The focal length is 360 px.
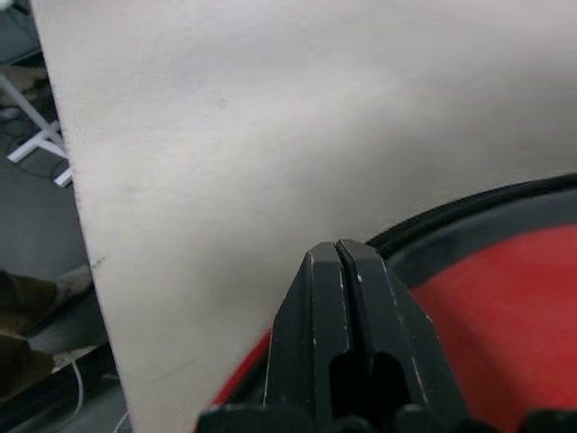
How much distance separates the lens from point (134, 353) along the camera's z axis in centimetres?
11.5

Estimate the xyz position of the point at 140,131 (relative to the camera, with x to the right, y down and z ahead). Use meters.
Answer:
(-0.076, -0.045, 0.186)

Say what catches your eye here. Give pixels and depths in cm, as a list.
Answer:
- case [505, 306]: 9.6 cm

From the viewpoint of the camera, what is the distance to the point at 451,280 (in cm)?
10.1

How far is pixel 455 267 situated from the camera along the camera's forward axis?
0.338ft

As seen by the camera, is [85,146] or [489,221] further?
[85,146]

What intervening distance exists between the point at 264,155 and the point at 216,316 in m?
0.074

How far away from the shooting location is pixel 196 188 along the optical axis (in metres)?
0.155

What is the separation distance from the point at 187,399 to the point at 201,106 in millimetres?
140

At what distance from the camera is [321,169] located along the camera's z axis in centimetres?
14.8

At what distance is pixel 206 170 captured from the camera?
0.160 metres

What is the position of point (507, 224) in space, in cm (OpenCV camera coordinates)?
(6.7, 0.2, 10.7)

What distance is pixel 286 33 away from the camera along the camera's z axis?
8.22 inches

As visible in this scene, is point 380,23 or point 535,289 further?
point 380,23

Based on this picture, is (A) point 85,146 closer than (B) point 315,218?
No

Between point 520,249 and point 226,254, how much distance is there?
0.311ft

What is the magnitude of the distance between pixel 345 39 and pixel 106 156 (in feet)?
0.466

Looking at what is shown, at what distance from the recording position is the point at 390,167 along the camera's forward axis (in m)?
0.141
